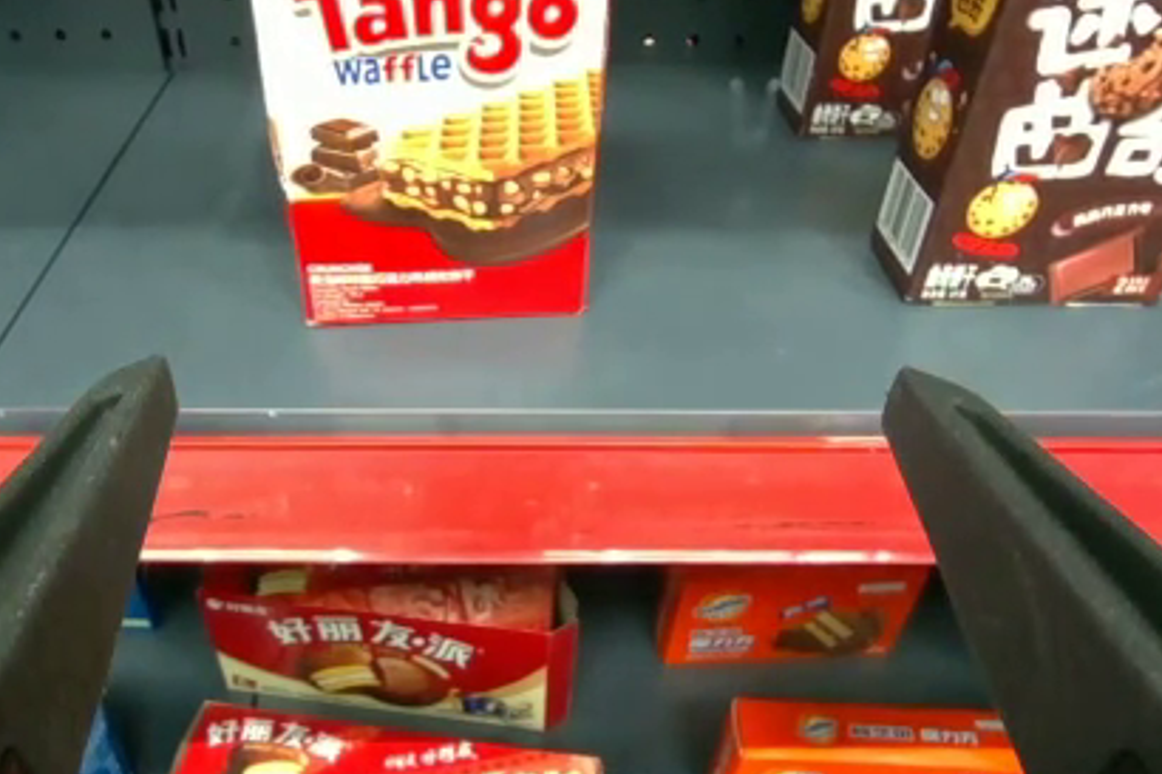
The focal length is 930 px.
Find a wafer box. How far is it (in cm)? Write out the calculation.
Location: (432, 103)
Endpoints: (267, 117), (602, 117)
Apparent size = 602 - 267 = 335 px
Physical size ~ 10.5 cm
Distance = focal length * physical size / apparent size = 930 * 10.5 / 335 = 29.1 cm
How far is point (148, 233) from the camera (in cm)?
38.6
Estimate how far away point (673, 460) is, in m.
0.301
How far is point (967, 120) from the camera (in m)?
0.296
